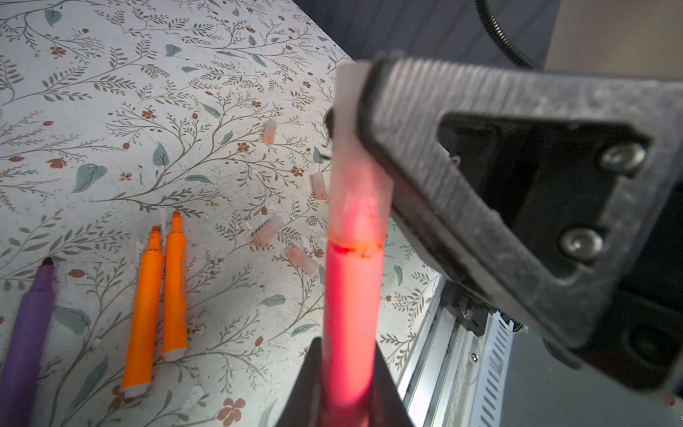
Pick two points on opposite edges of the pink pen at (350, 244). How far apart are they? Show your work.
Physical size ≈ 1.4 cm
Endpoints: (327, 243), (383, 246)
Apparent size = √((383 − 327)² + (246 − 243)²) = 56 px
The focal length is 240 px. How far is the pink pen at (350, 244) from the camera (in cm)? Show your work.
Depth = focal length × physical size ÷ apparent size = 240 × 1.4 ÷ 56 = 6.0 cm
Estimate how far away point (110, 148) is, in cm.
24.3
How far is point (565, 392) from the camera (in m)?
0.347
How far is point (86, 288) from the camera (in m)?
0.185
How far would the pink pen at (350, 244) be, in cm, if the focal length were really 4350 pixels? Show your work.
Depth = focal length × physical size ÷ apparent size = 4350 × 1.4 ÷ 56 = 108.8 cm
